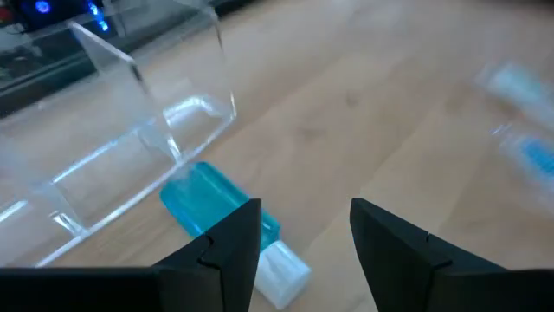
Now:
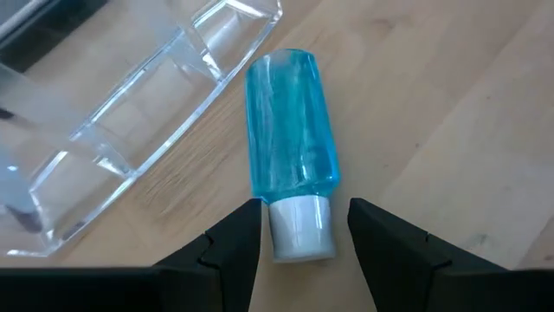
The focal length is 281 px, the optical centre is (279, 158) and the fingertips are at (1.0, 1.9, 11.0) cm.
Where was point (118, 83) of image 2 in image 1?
[83, 154]
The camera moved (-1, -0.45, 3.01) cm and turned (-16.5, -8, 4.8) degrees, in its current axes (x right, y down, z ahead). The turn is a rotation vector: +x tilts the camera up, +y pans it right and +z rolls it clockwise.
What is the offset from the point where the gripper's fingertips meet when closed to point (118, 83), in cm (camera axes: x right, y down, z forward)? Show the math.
Same point in image 1: (83, 154)
Lens distortion: small, but the shift is too small to rely on once the turn is undone
Depth by eye ~ 15.4 cm
Right of the camera = (x - centre x) * depth / focal length = (118 - 279) * 15.4 / 281 = -8.8 cm
Down from the camera = (y - centre y) * depth / focal length = (83 - 158) * 15.4 / 281 = -4.1 cm
From the fingertips = (right, down, depth) - fingertips = (-8.8, -4.1, 15.4) - (1.0, 1.9, 11.0) = (-9.8, -6.0, 4.4) cm
Between the fingers? no
